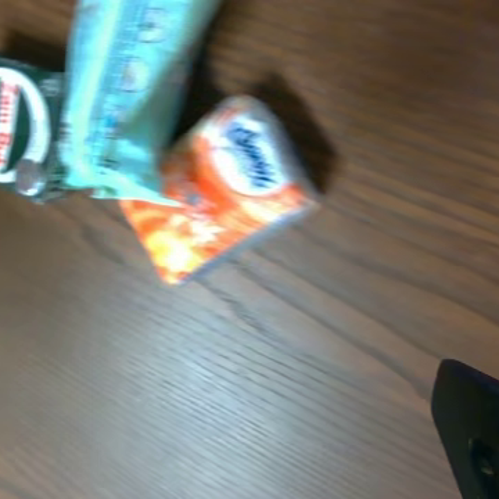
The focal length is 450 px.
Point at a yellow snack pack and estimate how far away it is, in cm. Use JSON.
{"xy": [234, 179], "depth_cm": 17.5}
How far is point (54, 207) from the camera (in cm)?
24.9
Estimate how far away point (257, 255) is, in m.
0.211
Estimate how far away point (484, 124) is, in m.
0.167
